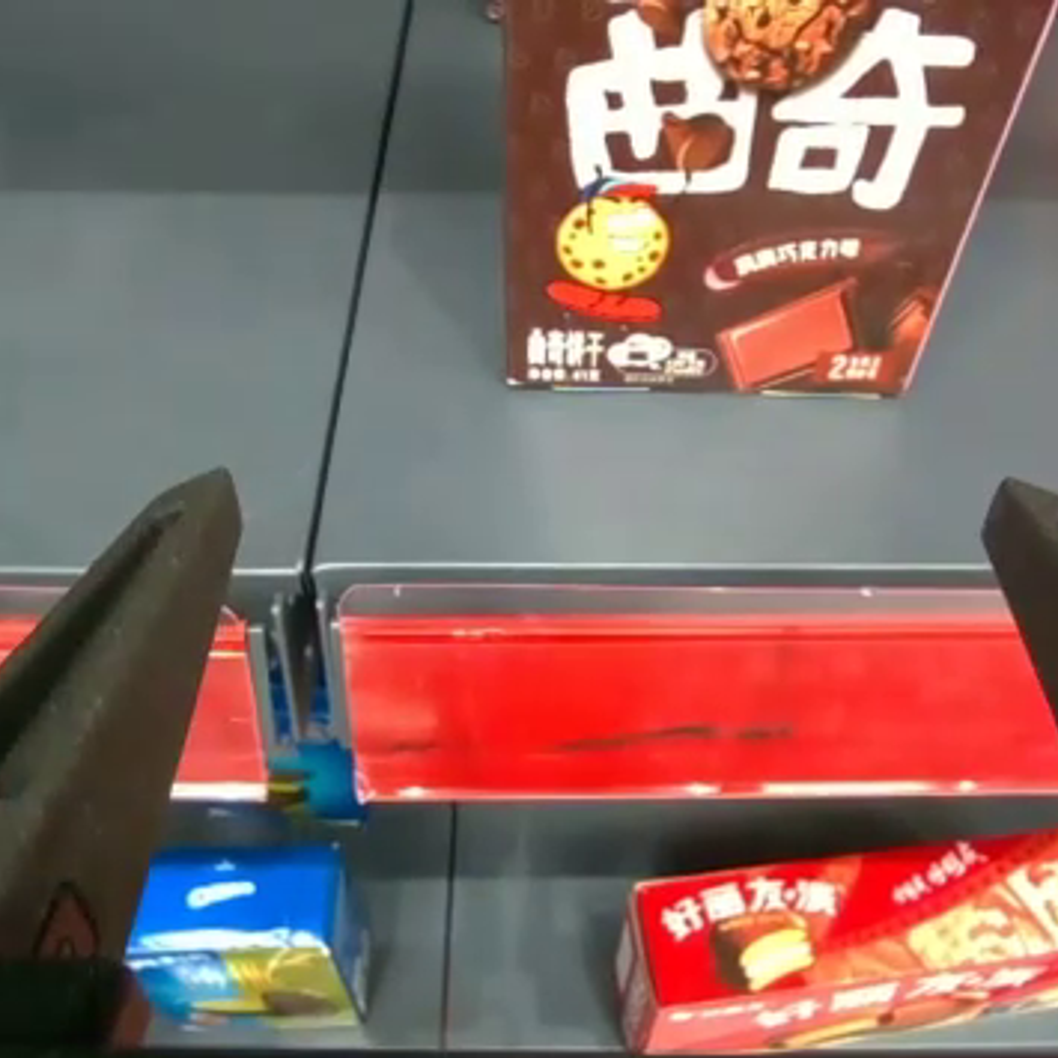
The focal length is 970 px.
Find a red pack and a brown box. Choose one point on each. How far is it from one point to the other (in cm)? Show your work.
Red pack: at (815, 952), depth: about 48.6 cm
Brown box: at (755, 138), depth: about 20.5 cm
Gap in the image plane: about 30.8 cm
Depth gap = 48.6 - 20.5 = 28.1 cm
Straight-line distance = sqrt(gap in the image plane^2 + depth gap^2) = sqrt(30.8^2 + 28.1^2) = 41.7 cm
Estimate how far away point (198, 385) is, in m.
0.243
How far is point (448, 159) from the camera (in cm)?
30.4
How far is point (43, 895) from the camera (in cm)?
7.1
